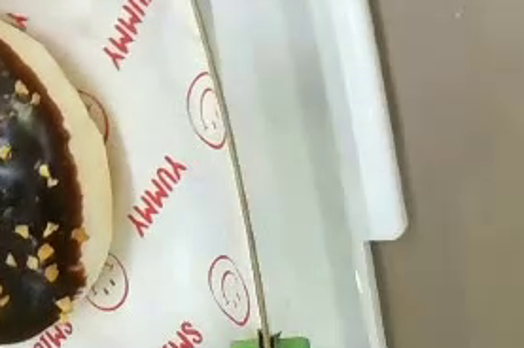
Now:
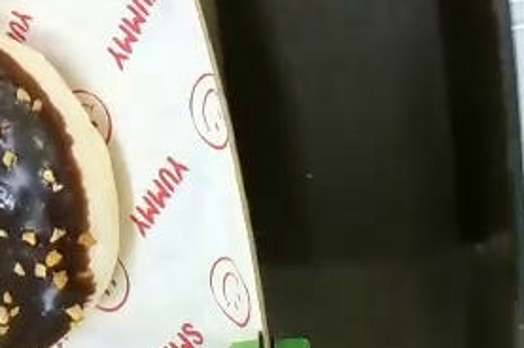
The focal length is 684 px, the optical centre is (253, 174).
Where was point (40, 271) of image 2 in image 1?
moved
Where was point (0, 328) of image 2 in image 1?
moved
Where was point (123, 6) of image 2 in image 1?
moved
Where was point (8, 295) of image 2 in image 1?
moved
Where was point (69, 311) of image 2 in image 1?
moved
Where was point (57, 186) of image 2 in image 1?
moved
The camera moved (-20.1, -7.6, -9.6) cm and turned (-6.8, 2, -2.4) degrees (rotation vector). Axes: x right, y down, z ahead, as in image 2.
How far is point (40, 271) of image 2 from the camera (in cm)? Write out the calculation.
In image 1: it moved, so can't triangulate
Depth by eye ≈ 15.1 cm
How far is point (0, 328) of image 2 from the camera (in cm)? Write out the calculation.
In image 1: it moved, so can't triangulate
Depth by eye ≈ 16.2 cm
